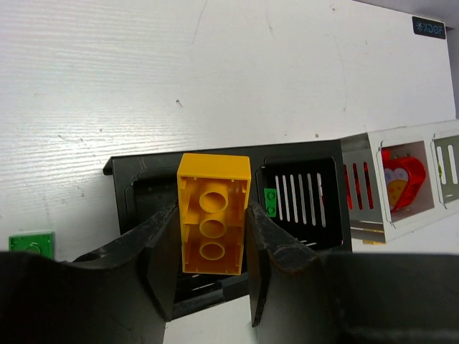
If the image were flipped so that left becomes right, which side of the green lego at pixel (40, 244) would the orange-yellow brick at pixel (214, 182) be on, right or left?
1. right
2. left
2.
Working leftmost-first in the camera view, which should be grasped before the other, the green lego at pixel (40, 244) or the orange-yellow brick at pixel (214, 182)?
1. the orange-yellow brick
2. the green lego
2.
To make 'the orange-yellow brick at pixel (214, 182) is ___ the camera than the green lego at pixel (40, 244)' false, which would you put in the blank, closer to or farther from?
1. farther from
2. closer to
1.
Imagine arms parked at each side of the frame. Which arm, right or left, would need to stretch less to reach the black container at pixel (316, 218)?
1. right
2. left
1.
